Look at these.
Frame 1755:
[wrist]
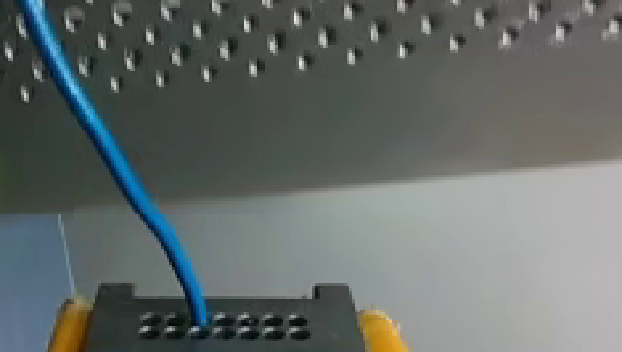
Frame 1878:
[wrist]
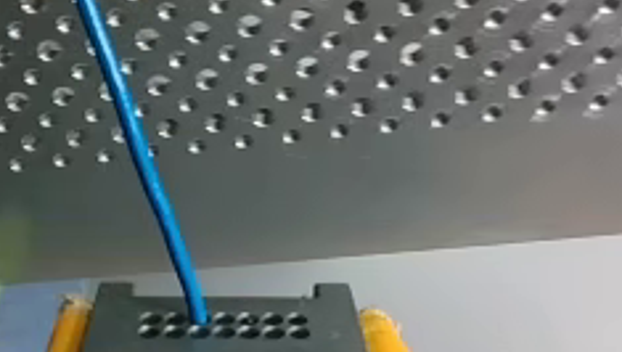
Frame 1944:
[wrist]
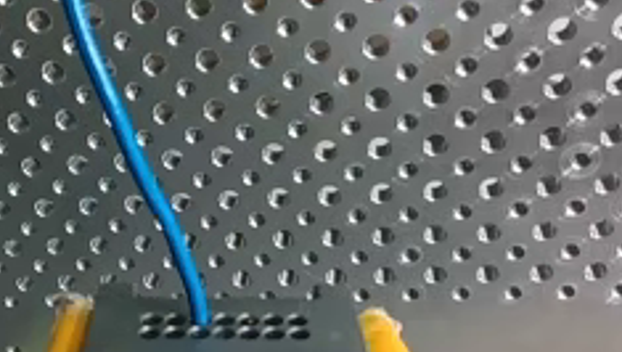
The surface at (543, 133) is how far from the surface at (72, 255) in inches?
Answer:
Around 7.8 inches
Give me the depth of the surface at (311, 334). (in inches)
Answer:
Around 4.5 inches
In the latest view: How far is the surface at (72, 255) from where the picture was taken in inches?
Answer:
Around 13.3 inches
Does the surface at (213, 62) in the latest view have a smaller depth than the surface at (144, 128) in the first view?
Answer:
Yes
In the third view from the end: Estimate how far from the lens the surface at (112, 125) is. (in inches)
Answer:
Around 13.7 inches
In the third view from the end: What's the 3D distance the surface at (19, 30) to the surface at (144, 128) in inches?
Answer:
Around 2.6 inches
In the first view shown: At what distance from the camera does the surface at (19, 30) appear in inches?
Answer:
Around 12.6 inches
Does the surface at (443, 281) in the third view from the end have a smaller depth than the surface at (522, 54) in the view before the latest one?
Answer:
No
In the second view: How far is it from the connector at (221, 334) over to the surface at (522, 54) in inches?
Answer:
Around 9.2 inches
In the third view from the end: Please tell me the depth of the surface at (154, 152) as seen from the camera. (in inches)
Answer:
Around 14.1 inches
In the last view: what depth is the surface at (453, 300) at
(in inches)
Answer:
Around 13.4 inches
